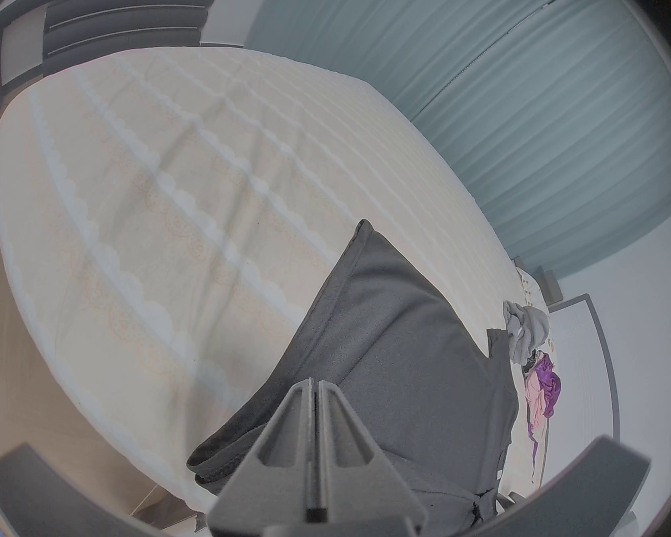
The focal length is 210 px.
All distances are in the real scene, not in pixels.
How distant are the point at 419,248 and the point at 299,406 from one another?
1.074 ft

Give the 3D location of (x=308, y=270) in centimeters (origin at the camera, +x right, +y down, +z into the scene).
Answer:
(-2.5, 0.2, 19.4)

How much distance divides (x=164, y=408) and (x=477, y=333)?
48.6 centimetres

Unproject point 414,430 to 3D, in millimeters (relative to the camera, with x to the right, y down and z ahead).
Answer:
(89, 173, 184)

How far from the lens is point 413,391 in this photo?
8.05 inches

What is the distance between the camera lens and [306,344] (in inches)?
6.27

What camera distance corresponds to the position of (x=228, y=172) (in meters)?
0.183

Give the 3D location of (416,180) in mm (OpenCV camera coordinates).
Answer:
(205, -222, 496)

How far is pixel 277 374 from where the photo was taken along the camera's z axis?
13.8 centimetres

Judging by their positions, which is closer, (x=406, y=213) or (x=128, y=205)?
(x=128, y=205)

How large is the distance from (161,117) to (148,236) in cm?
16.4

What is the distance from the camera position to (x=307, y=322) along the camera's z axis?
17.0 centimetres

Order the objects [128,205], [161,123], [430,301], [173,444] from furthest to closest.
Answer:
[430,301] > [161,123] > [128,205] > [173,444]

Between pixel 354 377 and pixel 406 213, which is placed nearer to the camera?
pixel 354 377

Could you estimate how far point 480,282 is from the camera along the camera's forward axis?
19.51 inches

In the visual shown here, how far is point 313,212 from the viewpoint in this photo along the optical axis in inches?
9.01

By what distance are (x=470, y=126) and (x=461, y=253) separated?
4.045ft

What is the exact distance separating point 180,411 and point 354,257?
0.685ft

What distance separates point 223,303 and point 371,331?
13.5 cm

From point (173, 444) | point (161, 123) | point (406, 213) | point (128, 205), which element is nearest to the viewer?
point (173, 444)

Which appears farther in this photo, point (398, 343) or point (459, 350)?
point (459, 350)

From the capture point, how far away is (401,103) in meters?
1.189

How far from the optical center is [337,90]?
525 mm
